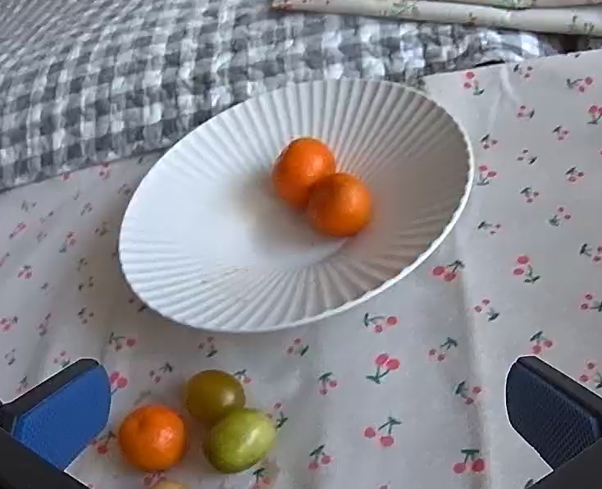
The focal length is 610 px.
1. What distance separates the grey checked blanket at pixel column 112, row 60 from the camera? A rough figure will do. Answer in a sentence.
From the lens, the grey checked blanket at pixel column 112, row 60 is about 52 centimetres away.
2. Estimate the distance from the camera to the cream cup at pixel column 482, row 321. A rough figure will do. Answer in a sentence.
I don't see any cream cup in this image.
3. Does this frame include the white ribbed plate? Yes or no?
yes
